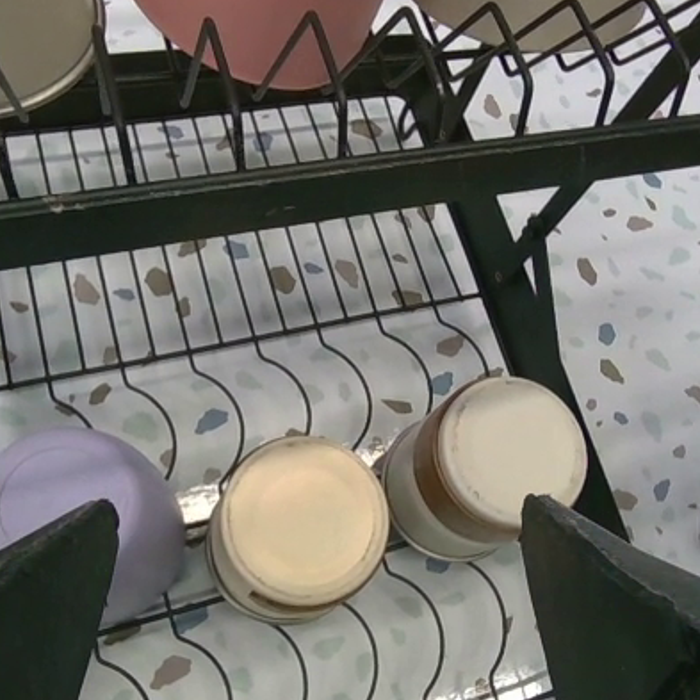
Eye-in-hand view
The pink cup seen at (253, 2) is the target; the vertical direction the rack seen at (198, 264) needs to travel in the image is up.
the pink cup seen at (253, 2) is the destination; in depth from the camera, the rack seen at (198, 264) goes closer
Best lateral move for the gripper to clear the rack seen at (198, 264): right.
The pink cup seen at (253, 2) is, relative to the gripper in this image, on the left.
